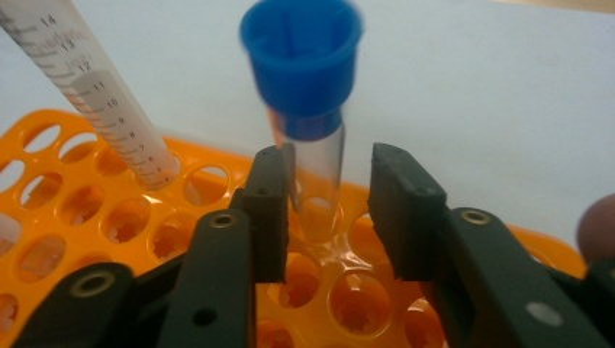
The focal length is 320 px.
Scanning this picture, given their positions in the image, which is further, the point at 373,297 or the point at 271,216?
the point at 373,297

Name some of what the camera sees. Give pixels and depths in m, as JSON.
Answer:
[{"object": "blue-capped tube", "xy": [308, 109], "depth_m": 0.045}]

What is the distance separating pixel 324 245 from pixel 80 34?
0.092 meters

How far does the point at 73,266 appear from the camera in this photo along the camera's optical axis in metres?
0.111

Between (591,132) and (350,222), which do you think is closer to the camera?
(350,222)

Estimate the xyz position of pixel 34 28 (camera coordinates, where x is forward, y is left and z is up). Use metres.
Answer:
(0.074, 0.064, 0.034)

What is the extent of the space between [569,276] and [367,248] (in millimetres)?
55

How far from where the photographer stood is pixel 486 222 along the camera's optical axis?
6.9cm

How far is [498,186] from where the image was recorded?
0.163m

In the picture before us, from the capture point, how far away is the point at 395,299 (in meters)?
0.095

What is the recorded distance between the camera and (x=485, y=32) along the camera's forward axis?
0.228m

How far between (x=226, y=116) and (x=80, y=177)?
96 mm

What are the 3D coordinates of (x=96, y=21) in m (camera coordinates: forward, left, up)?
(0.285, 0.191, 0.139)

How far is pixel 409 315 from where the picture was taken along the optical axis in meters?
0.093

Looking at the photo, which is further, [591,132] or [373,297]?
[591,132]

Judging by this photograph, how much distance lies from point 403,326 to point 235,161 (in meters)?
0.084

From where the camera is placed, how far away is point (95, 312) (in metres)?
0.050

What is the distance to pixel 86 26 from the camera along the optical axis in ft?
0.272
